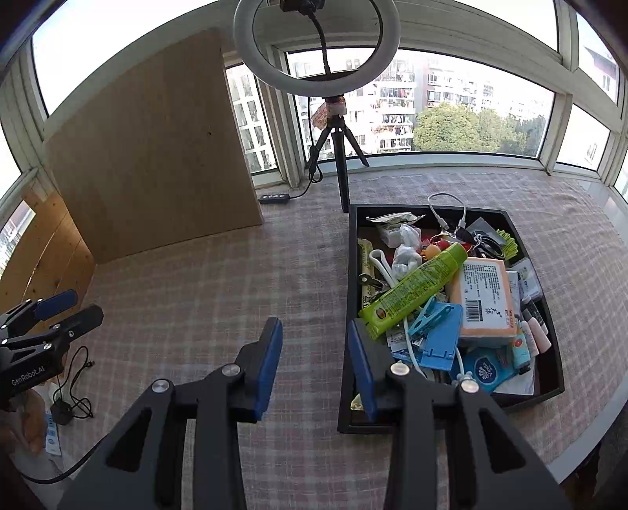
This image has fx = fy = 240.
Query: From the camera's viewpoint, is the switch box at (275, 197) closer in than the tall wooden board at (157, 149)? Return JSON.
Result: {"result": false}
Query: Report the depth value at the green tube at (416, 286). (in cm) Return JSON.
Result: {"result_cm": 26.6}
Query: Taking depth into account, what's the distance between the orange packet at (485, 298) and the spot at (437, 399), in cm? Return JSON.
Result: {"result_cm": 22.9}
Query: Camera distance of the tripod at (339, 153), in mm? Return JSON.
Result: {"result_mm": 407}
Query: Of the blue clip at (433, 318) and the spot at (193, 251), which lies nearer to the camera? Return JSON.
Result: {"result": "blue clip at (433, 318)"}
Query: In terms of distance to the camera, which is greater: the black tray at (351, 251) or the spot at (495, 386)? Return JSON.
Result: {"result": "black tray at (351, 251)"}
